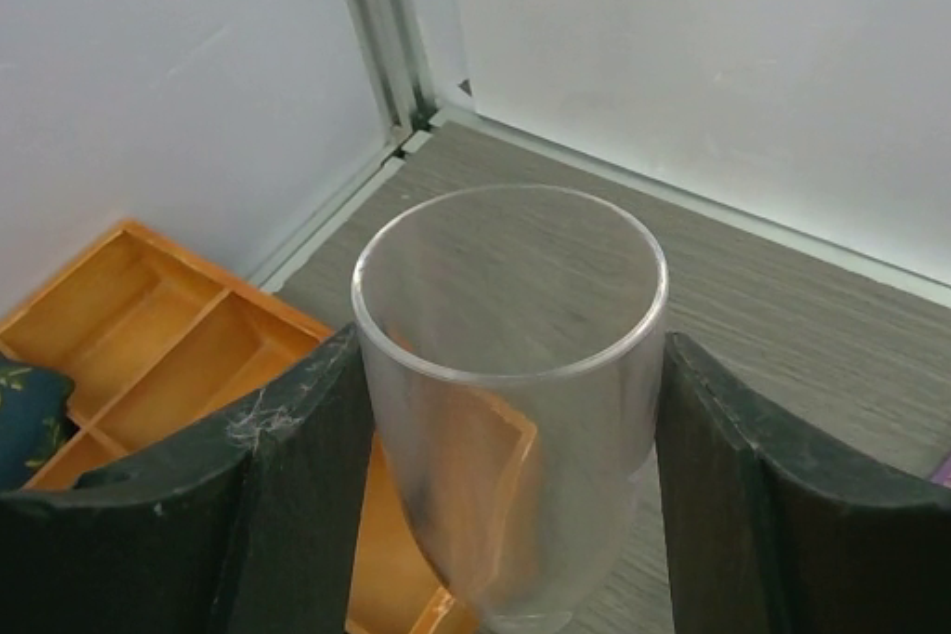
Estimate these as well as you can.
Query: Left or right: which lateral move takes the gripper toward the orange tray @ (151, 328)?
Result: left
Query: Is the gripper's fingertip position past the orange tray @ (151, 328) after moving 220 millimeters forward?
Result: yes
